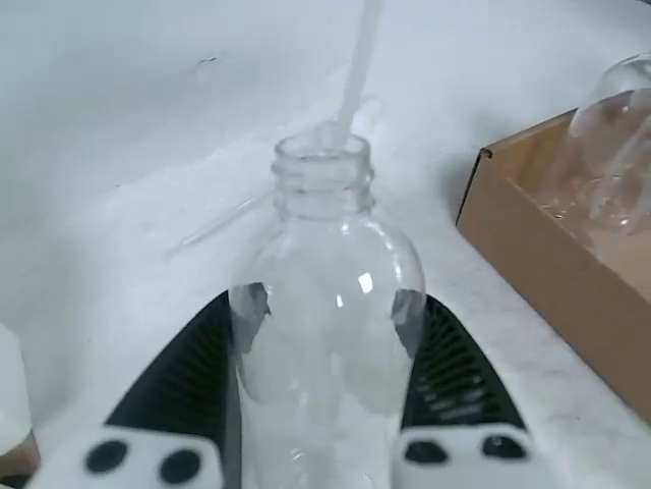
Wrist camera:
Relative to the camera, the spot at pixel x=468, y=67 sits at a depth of 32 centimeters.
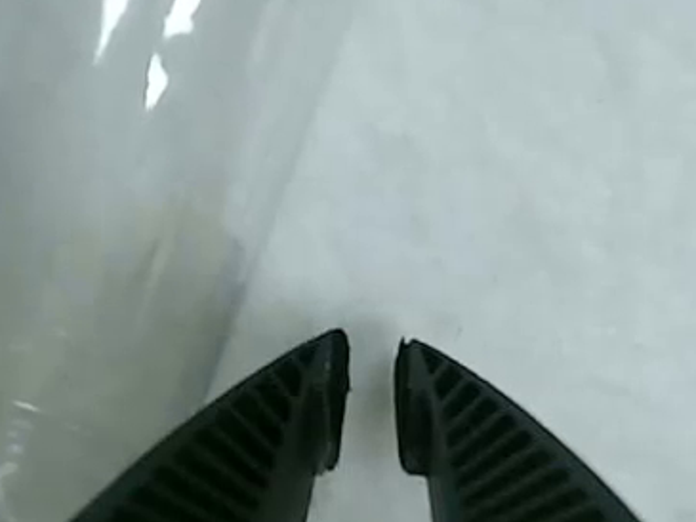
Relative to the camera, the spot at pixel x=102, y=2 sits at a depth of 13 centimeters.
